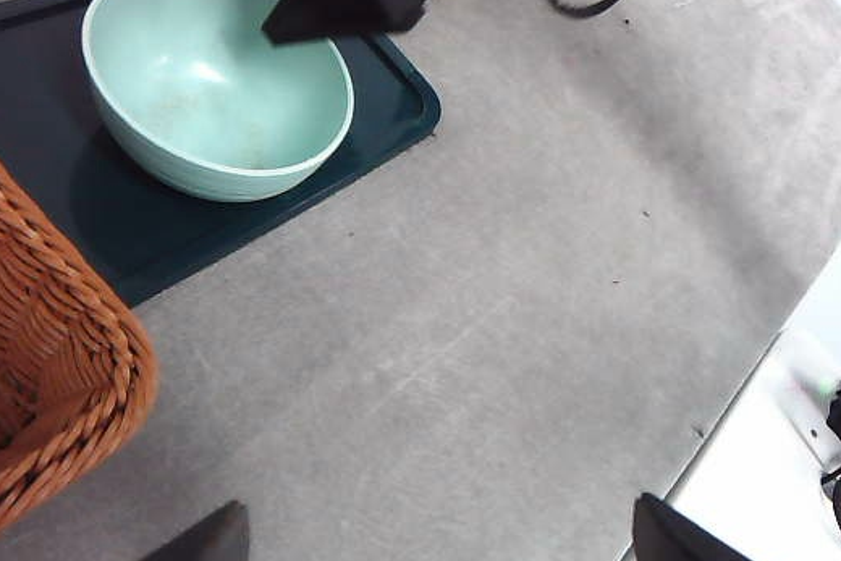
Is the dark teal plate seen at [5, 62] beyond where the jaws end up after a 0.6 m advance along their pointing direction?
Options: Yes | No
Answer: No
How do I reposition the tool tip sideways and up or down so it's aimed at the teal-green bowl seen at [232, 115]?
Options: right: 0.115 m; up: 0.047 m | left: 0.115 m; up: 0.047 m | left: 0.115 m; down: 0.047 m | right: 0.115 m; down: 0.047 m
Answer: left: 0.115 m; up: 0.047 m
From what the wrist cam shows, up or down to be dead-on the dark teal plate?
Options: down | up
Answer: up
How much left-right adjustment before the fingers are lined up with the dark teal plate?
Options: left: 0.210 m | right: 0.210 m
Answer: left: 0.210 m
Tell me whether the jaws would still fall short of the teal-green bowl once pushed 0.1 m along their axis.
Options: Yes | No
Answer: Yes
